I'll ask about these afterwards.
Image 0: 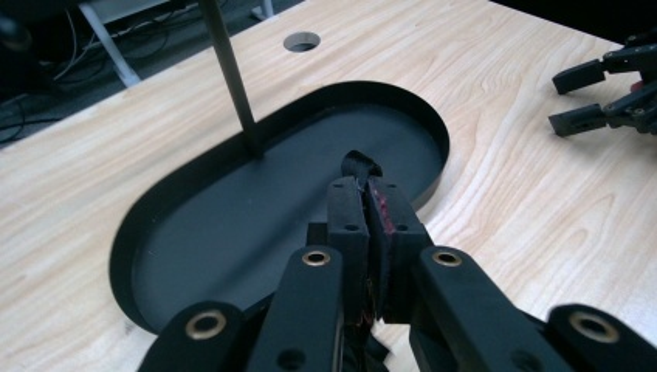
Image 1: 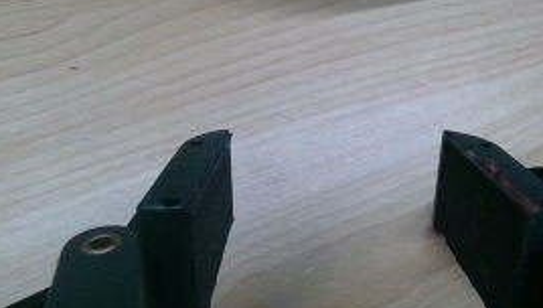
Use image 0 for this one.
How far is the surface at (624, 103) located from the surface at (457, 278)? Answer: 0.308 m
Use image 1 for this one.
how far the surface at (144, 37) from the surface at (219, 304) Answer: 0.104 m
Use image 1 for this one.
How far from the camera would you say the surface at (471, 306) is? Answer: 0.128 m
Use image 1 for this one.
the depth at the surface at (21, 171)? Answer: 0.144 m
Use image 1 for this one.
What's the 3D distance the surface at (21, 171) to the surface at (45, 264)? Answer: 0.033 m
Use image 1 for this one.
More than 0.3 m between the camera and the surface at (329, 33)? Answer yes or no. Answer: no
